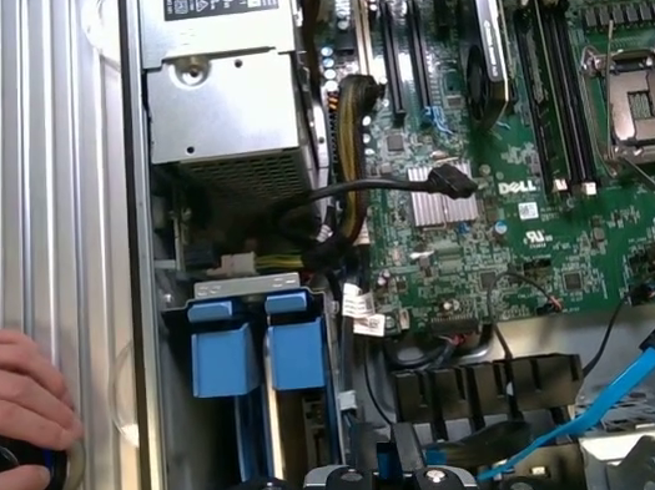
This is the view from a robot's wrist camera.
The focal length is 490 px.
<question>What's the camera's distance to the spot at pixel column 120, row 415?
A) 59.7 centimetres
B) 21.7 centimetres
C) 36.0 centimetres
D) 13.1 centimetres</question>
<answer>C</answer>
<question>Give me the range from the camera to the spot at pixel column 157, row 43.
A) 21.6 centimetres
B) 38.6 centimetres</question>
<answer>A</answer>
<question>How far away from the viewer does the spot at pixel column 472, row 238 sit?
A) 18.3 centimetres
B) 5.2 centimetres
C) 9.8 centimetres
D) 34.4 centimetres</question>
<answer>D</answer>
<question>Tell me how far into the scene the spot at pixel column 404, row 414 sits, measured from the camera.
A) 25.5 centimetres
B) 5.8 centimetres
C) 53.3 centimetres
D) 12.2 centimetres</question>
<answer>A</answer>
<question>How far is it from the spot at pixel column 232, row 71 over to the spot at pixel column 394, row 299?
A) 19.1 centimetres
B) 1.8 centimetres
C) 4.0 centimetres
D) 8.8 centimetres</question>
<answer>A</answer>
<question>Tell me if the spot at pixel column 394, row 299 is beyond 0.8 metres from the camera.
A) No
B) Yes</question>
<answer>A</answer>
